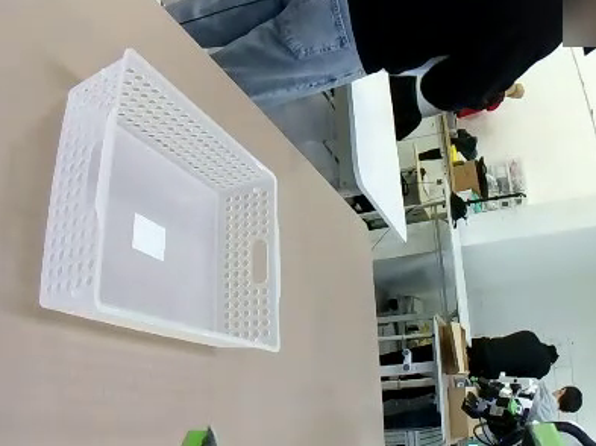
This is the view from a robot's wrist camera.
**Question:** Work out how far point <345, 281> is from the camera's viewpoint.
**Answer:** 109.3 cm

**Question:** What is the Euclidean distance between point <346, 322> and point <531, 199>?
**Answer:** 396.5 cm

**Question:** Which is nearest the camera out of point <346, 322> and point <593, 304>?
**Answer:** point <346, 322>

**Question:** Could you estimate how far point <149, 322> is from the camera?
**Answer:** 40.7 cm

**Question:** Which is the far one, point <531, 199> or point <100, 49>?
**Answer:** point <531, 199>

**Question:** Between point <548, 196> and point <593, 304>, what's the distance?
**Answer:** 109.8 cm

